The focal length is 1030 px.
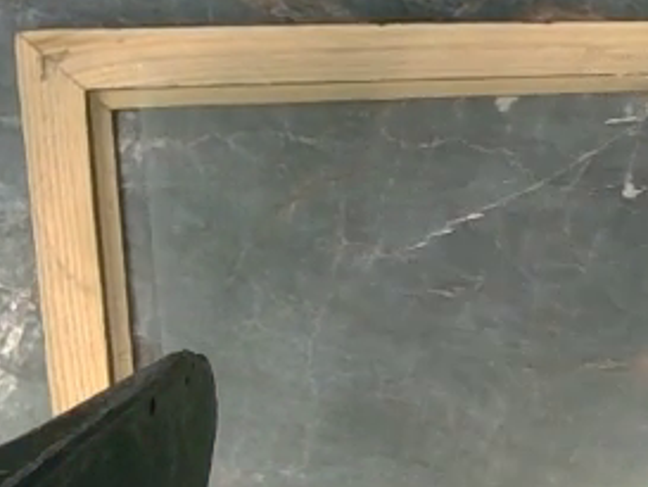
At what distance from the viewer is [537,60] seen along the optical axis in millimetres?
283

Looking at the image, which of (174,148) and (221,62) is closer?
(221,62)

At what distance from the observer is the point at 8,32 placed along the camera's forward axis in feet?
0.95

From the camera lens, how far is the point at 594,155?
0.31 m

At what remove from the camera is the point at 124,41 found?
0.898 ft

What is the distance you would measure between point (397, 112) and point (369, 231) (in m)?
0.04

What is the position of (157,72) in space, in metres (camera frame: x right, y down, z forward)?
(-0.041, -0.044, 0.274)

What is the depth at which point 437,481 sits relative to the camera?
12.31 inches

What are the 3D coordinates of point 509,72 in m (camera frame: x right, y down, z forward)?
(0.052, -0.048, 0.283)

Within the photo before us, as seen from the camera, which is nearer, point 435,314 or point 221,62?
point 221,62

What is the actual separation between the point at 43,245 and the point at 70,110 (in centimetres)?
3.6

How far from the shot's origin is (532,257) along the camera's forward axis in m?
0.31

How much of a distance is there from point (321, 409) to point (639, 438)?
102mm

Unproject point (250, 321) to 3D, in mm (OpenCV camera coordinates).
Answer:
(-20, 22, 303)

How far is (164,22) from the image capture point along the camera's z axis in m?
0.29

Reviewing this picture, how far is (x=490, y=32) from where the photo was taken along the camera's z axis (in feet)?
0.92

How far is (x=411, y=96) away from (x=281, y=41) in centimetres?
4.1

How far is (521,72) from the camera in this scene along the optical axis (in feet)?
0.93

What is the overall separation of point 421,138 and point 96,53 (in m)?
0.09

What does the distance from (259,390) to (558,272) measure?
0.315 feet
